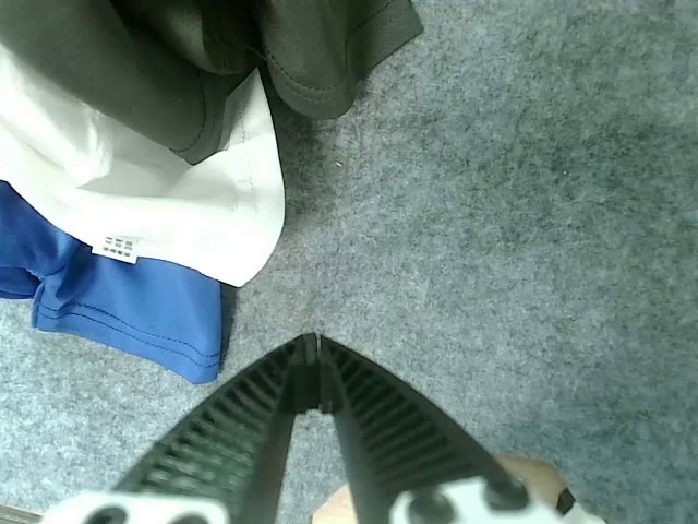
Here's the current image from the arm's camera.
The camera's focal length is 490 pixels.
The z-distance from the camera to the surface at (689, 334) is 22.3cm.
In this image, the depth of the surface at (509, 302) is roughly 23.0cm.
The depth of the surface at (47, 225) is 21.6cm.
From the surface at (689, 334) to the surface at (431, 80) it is 16.4cm.
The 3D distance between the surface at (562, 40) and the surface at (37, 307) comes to 27.1cm.
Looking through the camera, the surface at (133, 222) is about 16.9cm away.
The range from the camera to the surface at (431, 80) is 22.2cm.
